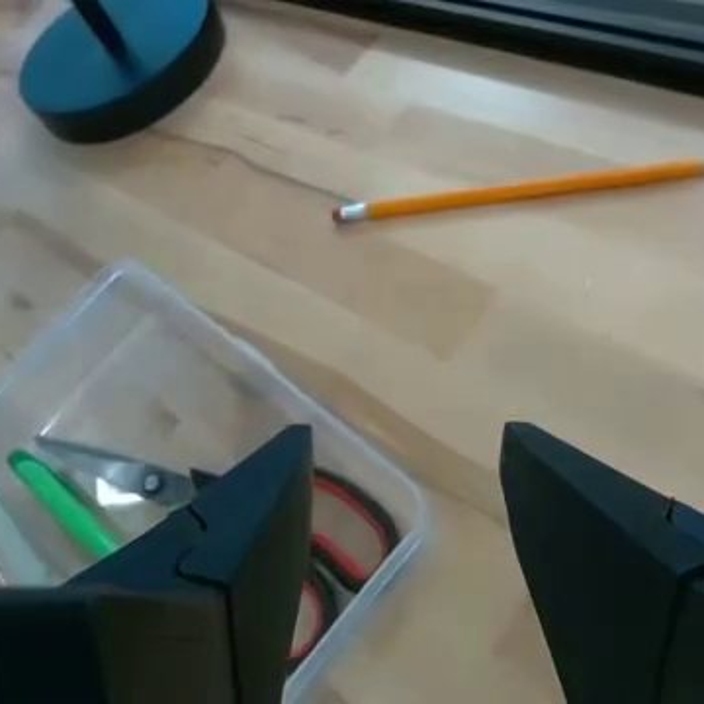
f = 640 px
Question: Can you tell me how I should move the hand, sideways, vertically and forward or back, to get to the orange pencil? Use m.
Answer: 0.136 m right, 0.032 m up and 0.205 m forward in the hand's frame.

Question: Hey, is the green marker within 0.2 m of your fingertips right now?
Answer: No

